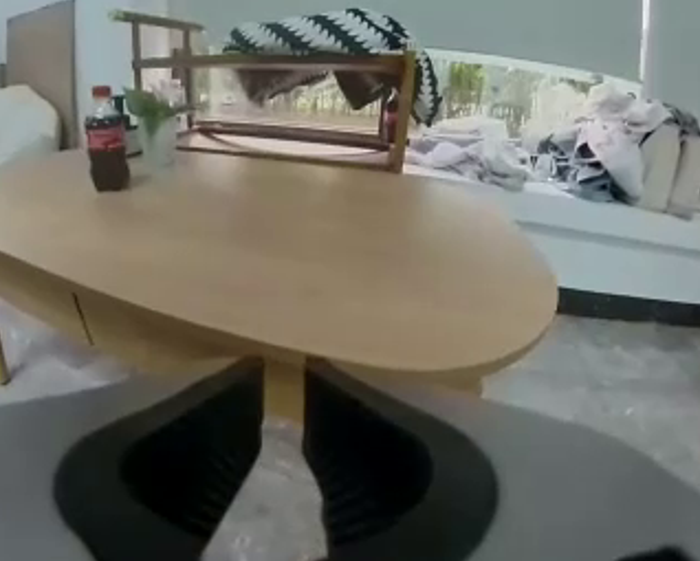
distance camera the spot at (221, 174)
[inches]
21.3 inches.
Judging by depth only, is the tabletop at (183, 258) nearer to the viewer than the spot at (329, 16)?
Yes.
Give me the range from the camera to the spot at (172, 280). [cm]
27.0 centimeters.
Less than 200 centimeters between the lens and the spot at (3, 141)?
Yes.
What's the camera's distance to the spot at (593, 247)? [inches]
37.9 inches.
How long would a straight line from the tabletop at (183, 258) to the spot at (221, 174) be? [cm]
29.9 centimeters.
